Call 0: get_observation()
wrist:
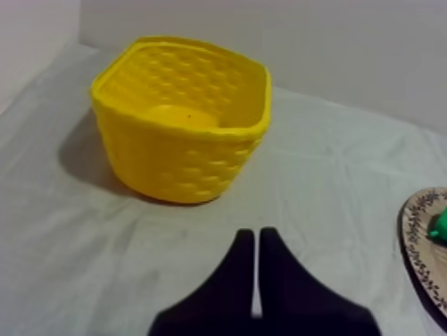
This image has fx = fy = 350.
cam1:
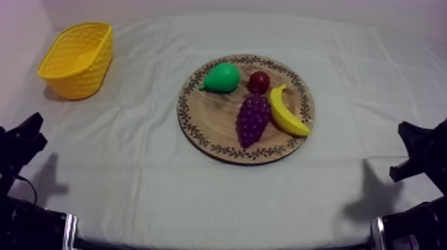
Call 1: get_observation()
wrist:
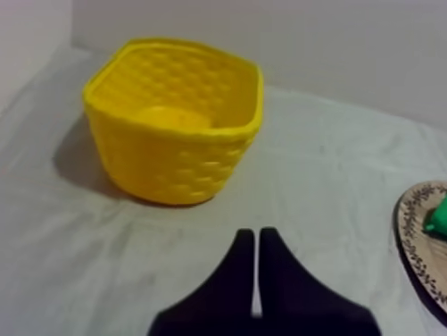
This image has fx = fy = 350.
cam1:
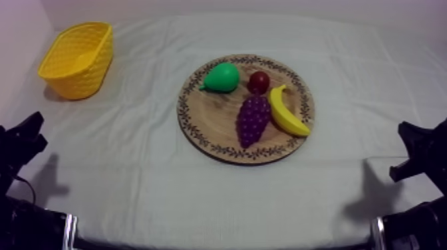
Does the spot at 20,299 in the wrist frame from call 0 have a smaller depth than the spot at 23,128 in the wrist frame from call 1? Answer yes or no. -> Yes.
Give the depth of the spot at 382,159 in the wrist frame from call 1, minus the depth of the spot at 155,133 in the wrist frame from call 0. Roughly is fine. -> 25cm.
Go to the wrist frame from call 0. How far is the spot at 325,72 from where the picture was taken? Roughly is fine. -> ~67cm.
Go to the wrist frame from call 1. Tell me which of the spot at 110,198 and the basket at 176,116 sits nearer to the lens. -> The spot at 110,198.
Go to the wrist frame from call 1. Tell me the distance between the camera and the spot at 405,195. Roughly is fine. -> ~47cm.
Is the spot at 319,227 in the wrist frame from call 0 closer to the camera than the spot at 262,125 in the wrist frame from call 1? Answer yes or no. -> Yes.
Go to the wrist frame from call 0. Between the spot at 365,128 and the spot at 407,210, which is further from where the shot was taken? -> The spot at 365,128.
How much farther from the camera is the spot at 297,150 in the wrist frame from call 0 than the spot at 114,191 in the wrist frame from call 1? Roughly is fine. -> 13cm.
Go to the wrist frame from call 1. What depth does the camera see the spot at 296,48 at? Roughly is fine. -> ~65cm.
